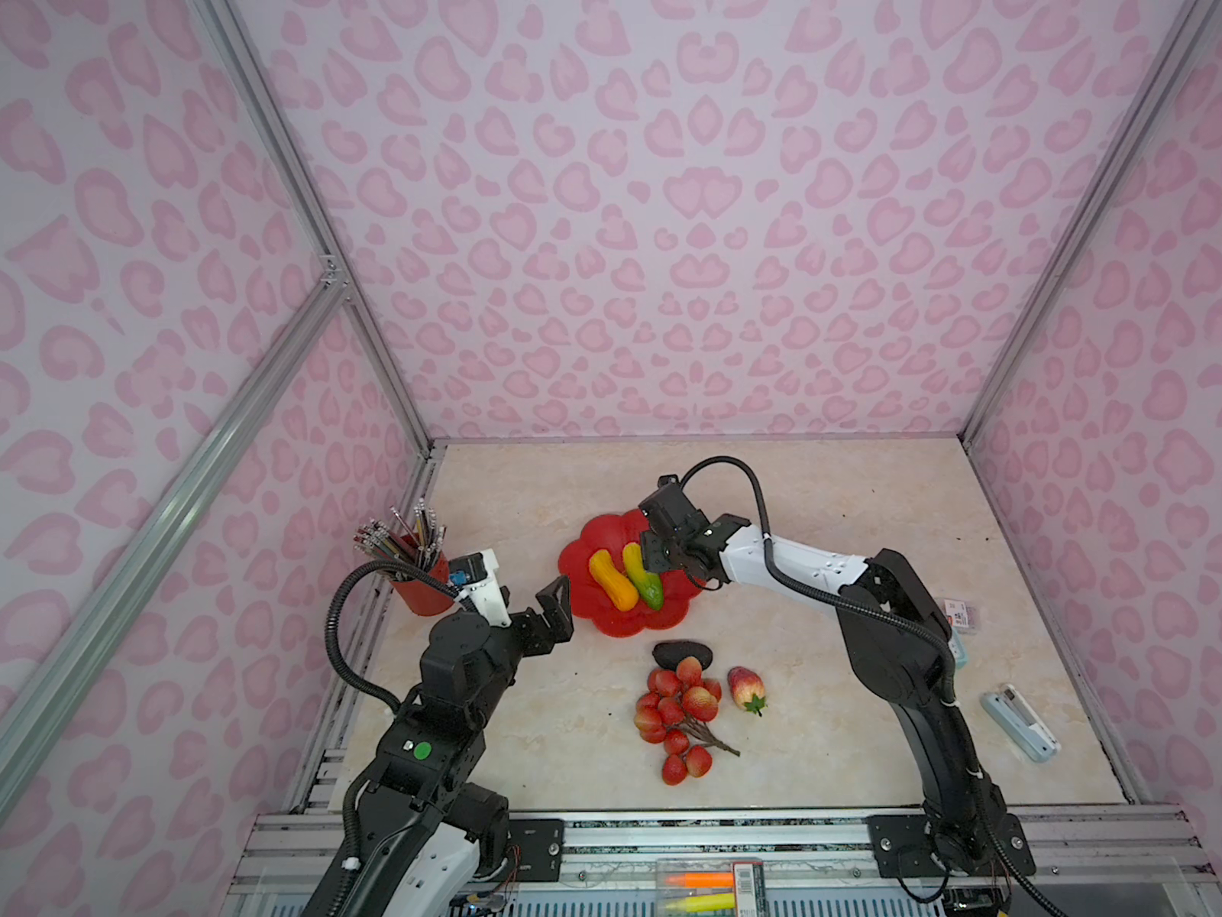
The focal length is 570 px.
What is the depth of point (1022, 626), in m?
0.96
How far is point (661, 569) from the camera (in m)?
0.88
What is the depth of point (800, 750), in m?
0.83
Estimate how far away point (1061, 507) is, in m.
1.01
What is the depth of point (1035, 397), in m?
1.07
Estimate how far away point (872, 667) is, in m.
0.57
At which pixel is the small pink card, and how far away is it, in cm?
(957, 615), 94.0 cm
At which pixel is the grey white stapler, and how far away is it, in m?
(1007, 704), 0.848 m
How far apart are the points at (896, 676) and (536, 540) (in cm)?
70.9
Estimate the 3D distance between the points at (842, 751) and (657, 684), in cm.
28.8
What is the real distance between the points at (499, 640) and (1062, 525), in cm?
96.0
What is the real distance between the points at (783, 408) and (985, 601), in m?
0.52
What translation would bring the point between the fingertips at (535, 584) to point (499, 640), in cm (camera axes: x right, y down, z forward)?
-1.3, 4.4, -11.7
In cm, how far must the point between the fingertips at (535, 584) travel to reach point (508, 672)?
15.0
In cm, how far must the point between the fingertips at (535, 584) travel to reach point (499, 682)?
16.8
